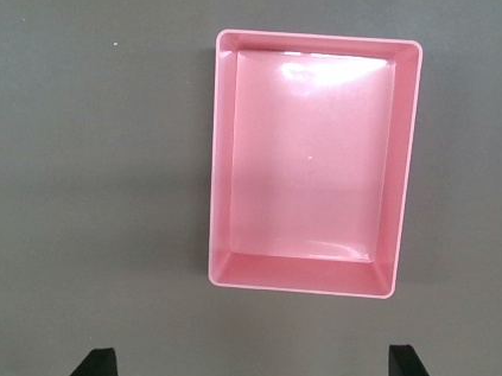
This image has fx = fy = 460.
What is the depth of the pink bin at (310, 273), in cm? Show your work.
Real span ≈ 32.8 cm
Edges: (303, 290), (320, 36)
Apparent span = sqrt((320 - 303)^2 + (290 - 36)^2) = 255 px
Depth = focal length * real span / apparent span = 460 * 32.8 / 255 = 59.2 cm
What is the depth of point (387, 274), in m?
0.628
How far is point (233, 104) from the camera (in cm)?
64.4
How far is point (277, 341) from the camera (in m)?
0.722
